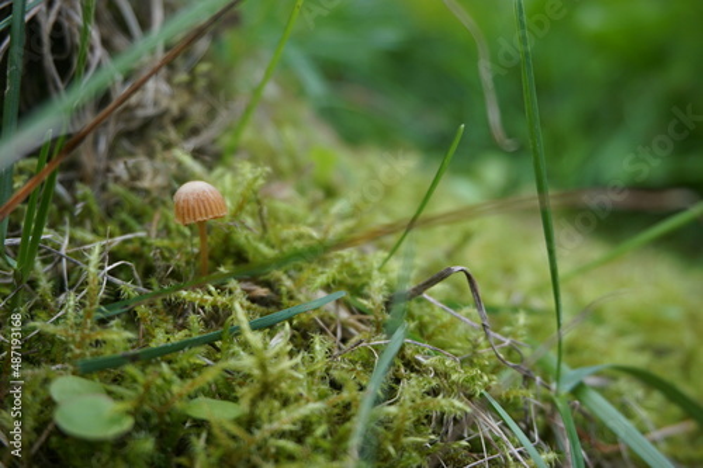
### Please tell me the depth of the thin mushroom stem as seen from the camera. Tell me briefly.
From where the picture was taken, the thin mushroom stem is about 173mm away.

### The small green leaf at pixel 93,418 — how long is it? Tell me briefly.
The longest measurement of the small green leaf at pixel 93,418 is around 14mm.

